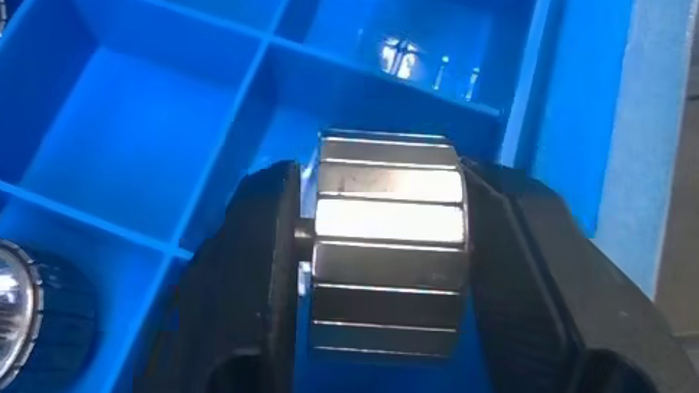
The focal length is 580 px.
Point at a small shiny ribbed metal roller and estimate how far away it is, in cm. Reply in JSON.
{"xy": [390, 234], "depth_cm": 8.6}
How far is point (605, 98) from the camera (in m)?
0.101
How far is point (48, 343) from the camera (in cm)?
12.1
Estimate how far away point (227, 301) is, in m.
0.065
